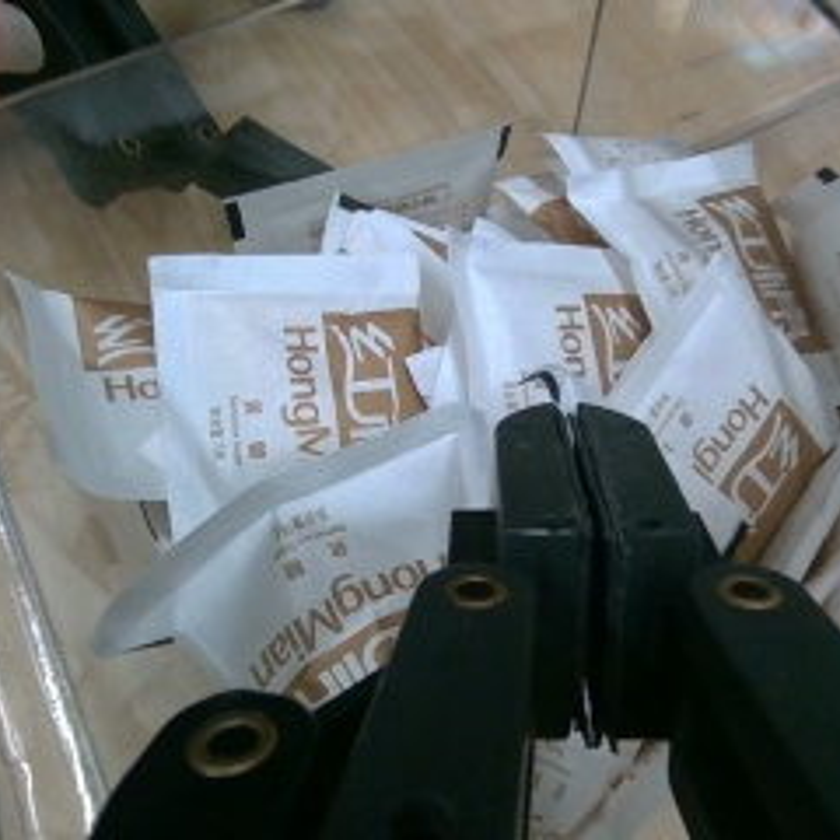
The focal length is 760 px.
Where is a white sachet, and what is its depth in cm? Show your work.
Pixel: (285, 330)
Endpoints: (162, 395), (407, 380)
Size in the image = sqrt((407 - 162)**2 + (395 - 380)**2) = 245 px
Actual size ~ 4.3 cm
Depth = focal length * actual size / size in the image = 760 * 4.3 / 245 = 13.3 cm
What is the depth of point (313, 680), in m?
0.116
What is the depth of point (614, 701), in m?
0.081
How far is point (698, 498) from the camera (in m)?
0.144
